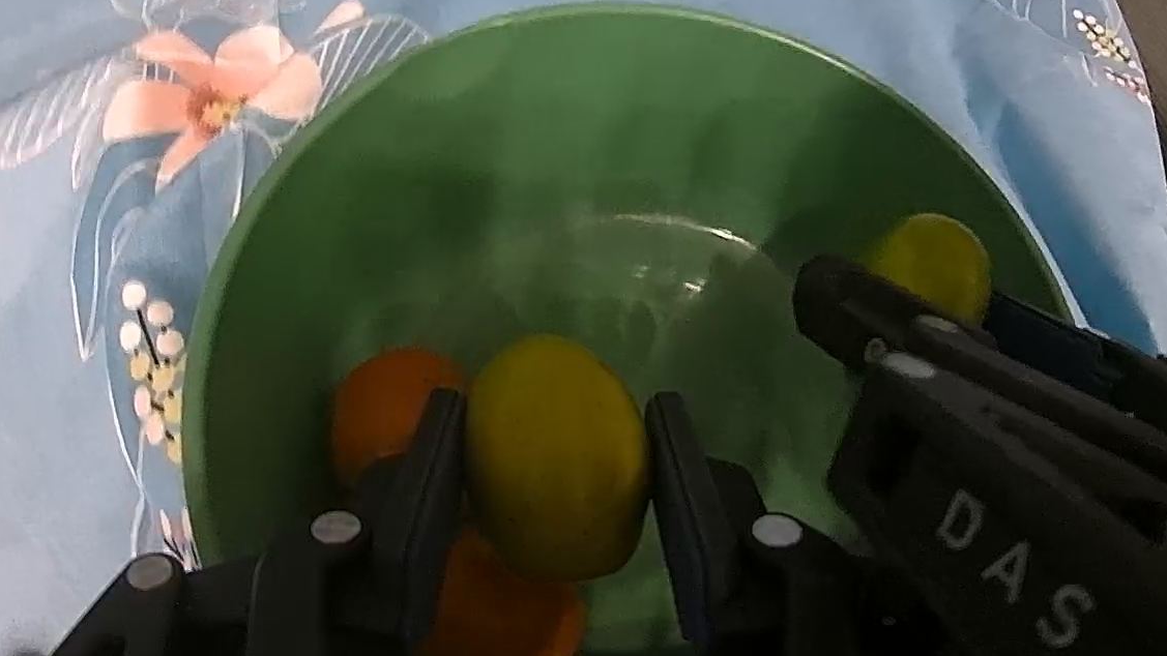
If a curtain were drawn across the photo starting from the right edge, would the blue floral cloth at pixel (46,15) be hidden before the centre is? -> No
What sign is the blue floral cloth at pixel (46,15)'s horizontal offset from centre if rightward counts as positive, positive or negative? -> Negative
